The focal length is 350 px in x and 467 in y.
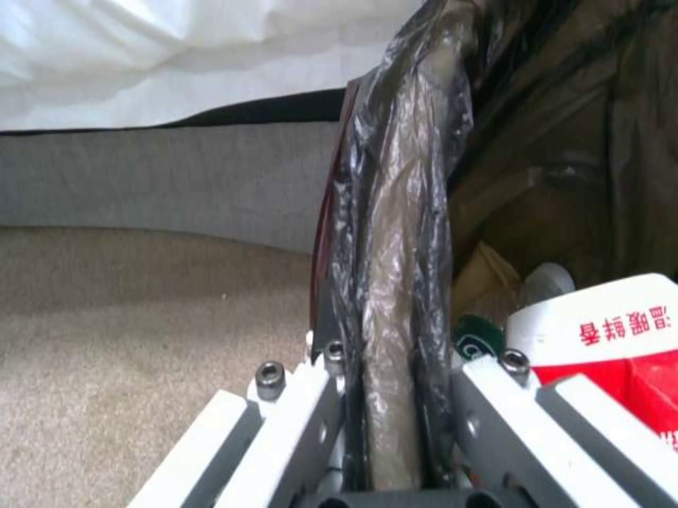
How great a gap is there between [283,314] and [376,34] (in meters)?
0.292

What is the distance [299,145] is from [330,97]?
0.263 feet

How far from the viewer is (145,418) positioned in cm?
40.2

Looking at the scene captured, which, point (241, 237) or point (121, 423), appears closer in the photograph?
point (121, 423)

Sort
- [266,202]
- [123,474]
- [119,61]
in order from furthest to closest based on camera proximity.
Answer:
[266,202], [123,474], [119,61]

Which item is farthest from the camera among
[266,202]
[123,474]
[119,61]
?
[266,202]

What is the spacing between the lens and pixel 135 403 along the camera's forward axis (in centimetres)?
41.2

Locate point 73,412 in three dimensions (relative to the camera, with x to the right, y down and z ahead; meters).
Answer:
(-0.317, 0.141, 0.408)

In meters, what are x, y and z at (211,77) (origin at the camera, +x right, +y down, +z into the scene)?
(-0.112, -0.119, 0.303)

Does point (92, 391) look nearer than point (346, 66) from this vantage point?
No

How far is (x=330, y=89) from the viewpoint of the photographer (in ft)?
1.054

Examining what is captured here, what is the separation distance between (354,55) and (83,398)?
433 mm

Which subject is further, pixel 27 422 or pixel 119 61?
pixel 27 422

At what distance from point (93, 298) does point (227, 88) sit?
33.8 centimetres

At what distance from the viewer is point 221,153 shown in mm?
448

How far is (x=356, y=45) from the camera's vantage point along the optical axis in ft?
0.961

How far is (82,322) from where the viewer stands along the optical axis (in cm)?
46.5

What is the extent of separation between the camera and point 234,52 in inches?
11.35

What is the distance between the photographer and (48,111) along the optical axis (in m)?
0.313

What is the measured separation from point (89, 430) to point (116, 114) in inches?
10.96

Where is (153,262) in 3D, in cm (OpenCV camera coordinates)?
(-27.9, 0.7, 51.8)

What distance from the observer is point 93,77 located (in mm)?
289

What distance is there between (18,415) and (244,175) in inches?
13.55
